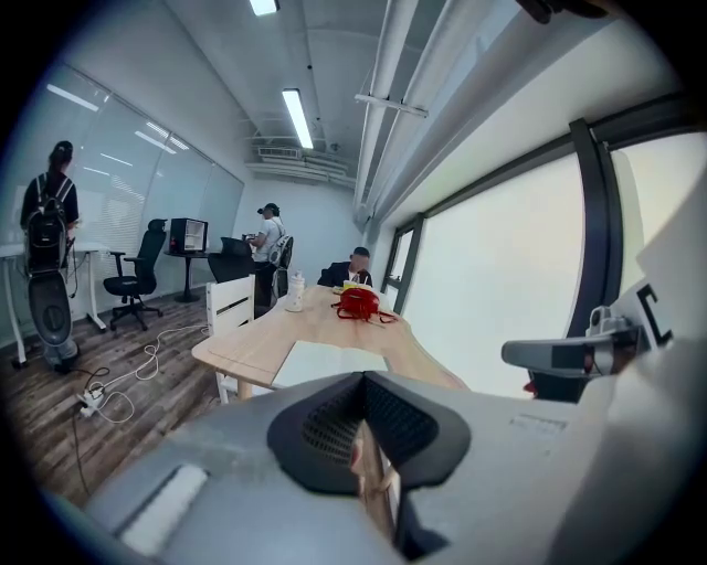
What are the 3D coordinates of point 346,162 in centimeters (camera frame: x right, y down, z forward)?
(-22.4, -248.7, 290.1)

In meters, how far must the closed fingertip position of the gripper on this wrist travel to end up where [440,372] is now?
0.526

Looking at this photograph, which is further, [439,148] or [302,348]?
[439,148]

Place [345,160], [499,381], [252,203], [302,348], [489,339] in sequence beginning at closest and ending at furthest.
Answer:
[302,348] < [499,381] < [489,339] < [345,160] < [252,203]

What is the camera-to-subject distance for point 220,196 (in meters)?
2.507

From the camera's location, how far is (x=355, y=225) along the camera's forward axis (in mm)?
3555

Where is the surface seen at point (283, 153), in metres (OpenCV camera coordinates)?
(-1.497, -2.678, 2.684)

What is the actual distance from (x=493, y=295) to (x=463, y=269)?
331 millimetres

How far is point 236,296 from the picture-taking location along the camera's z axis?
0.676 m

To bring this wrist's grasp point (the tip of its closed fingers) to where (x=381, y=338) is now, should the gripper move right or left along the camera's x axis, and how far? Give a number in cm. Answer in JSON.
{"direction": "right", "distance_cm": 9.6}

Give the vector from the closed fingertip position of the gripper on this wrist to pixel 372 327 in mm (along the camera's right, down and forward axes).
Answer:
(68, 151, 696)

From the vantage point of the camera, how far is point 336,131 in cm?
218.1

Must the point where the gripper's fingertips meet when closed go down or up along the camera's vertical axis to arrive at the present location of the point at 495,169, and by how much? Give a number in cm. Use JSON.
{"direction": "up", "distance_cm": 73.3}

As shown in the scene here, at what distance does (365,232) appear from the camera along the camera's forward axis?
323.2 centimetres

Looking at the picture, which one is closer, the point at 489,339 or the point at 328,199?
the point at 489,339

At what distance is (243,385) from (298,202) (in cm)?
381.9

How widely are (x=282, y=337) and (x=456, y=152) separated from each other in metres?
1.208

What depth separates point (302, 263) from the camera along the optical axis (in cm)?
356.6

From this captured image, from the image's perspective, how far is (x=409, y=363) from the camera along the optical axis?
522mm

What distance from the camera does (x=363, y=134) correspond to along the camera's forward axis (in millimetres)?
977

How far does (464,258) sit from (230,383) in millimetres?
1507

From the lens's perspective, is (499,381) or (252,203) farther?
(252,203)

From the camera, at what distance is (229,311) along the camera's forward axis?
62.0cm

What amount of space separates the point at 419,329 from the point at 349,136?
3131mm

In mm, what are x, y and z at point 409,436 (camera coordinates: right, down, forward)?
(24, 70, 60)

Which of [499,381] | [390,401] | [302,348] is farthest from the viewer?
[499,381]

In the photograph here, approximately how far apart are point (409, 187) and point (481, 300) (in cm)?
129.2
